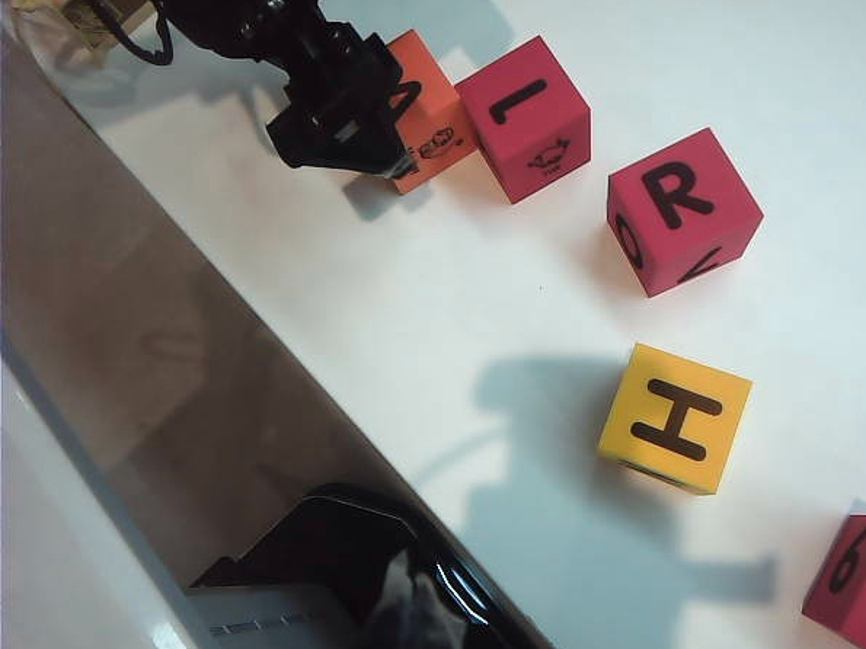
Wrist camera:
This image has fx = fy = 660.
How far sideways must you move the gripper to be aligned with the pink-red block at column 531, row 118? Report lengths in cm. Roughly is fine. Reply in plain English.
To be in line with the pink-red block at column 531, row 118, the fingertips should slide 3 centimeters right.

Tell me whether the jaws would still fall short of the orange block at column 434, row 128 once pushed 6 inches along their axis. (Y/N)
Y

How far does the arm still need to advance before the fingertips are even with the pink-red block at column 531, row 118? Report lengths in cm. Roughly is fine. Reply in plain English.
In the pointing direction, the distance still to close between the jaws and the pink-red block at column 531, row 118 is 27 centimeters.

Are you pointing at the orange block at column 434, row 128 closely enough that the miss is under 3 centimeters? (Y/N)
Y

